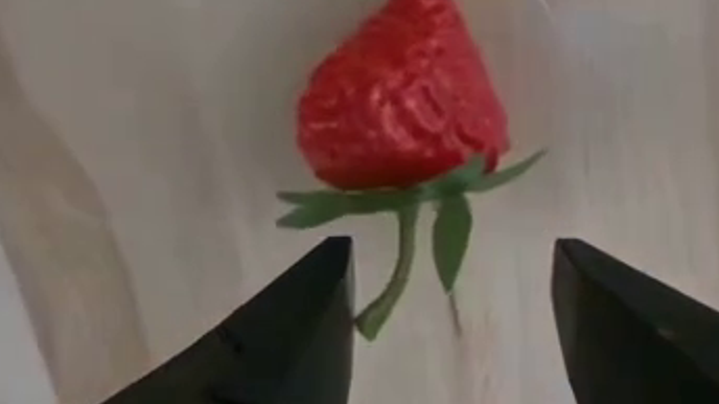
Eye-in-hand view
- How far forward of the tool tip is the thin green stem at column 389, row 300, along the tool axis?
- Around 22 mm forward.
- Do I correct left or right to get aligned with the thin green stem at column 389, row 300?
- The answer is left.
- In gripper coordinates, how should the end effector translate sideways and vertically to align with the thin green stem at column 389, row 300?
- The gripper should go 14 mm left and 20 mm down.
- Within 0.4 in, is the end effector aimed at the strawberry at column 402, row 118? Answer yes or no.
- no
